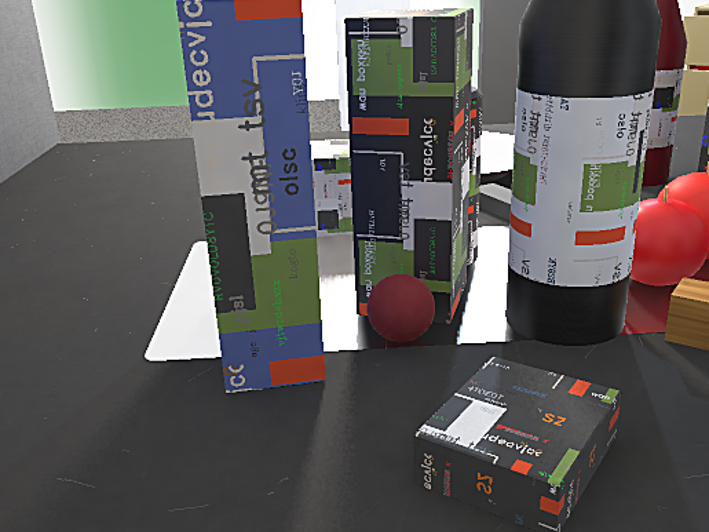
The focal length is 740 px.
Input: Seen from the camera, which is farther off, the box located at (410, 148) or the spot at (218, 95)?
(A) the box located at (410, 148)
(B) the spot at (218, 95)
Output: A
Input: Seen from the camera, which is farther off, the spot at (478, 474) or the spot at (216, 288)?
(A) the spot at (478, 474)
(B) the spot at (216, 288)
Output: B
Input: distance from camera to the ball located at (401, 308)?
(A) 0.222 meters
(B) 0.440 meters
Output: B
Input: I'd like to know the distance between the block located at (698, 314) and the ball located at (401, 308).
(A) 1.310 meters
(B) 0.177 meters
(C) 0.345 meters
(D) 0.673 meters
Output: B
